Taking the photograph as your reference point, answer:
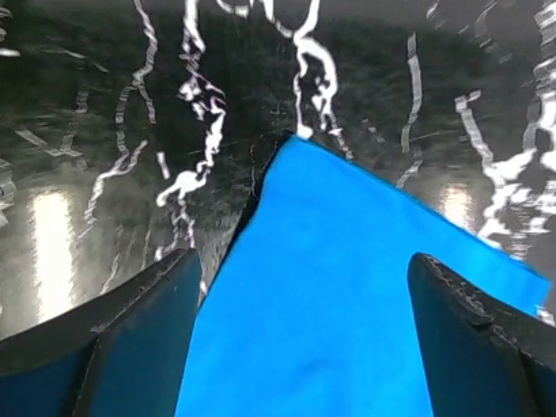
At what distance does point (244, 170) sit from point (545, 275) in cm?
17.6

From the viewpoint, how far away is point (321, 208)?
0.24m

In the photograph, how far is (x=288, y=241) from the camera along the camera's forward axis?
24.5cm

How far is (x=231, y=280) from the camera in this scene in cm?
24.4

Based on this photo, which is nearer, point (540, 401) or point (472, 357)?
point (540, 401)

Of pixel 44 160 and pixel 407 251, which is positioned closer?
pixel 44 160

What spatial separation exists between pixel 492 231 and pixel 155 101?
17.8 cm

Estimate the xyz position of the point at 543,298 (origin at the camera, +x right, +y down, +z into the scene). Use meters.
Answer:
(0.145, 0.049, 0.282)

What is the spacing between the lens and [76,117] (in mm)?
221

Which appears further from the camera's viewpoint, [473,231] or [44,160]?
[473,231]

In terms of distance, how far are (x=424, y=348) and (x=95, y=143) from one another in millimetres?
158

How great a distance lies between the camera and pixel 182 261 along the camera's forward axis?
132mm

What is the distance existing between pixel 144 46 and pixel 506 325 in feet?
0.60

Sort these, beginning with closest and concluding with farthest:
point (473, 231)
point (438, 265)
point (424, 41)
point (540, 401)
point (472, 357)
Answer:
point (540, 401)
point (472, 357)
point (438, 265)
point (424, 41)
point (473, 231)

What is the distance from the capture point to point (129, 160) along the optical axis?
22.8cm

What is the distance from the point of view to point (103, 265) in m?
0.23

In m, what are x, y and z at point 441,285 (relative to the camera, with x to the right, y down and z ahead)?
(0.036, 0.017, 0.116)

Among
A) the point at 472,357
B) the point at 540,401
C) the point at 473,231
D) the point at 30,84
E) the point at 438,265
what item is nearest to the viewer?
the point at 540,401

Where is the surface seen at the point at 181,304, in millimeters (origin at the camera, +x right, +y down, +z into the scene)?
(-23, 23, 131)

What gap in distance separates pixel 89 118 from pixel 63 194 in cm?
3.4

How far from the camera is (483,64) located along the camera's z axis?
0.25 metres

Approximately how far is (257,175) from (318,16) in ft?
0.25

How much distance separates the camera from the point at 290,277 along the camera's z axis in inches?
9.83
